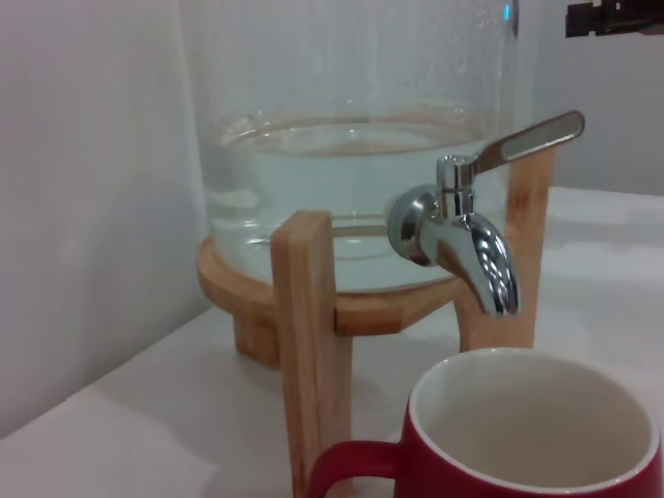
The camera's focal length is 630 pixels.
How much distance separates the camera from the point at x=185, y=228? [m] 0.461 metres or so.
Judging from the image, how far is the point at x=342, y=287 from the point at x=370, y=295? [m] That's roughly 0.012 metres.
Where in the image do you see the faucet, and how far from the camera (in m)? x=467, y=233, 0.225 metres
